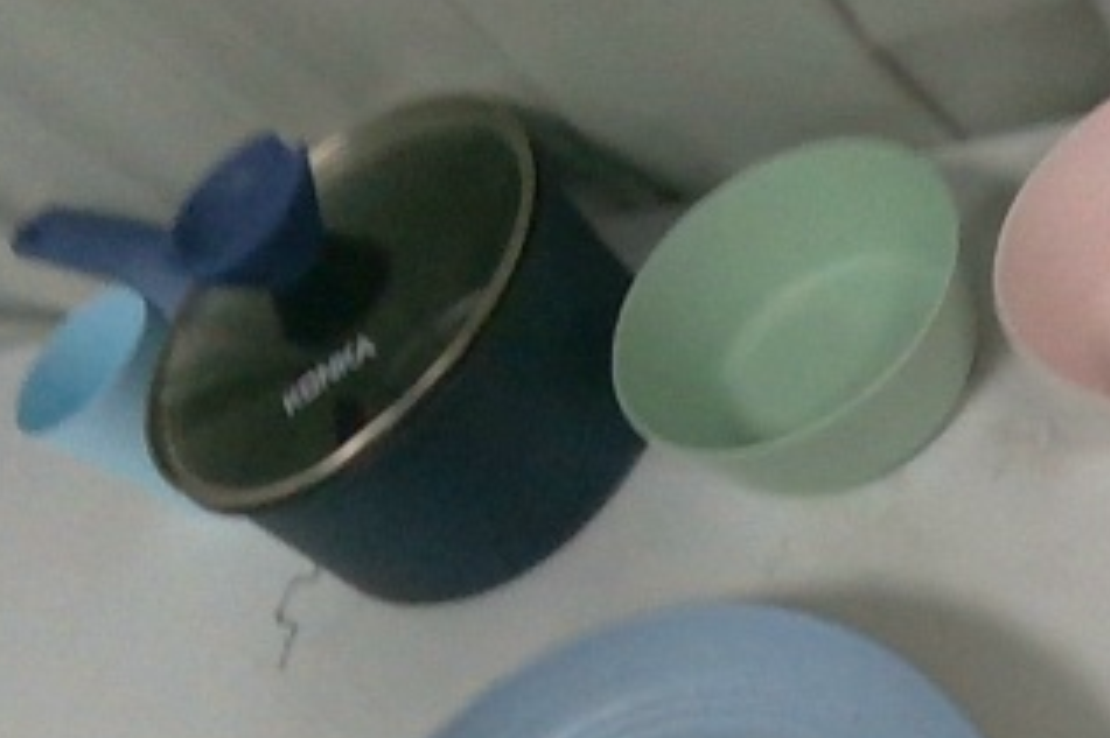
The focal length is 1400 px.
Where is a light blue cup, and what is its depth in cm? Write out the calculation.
Location: (85, 382)
Edges: (96, 468), (161, 316)
Apparent span = √((161 − 96)² + (468 − 316)²) = 165 px
True span ≈ 6.7 cm
Depth = focal length × true span ÷ apparent span = 1400 × 6.7 ÷ 165 = 56.8 cm
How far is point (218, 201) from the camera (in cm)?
43.4
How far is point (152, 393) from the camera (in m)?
0.477
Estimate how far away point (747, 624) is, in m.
0.375
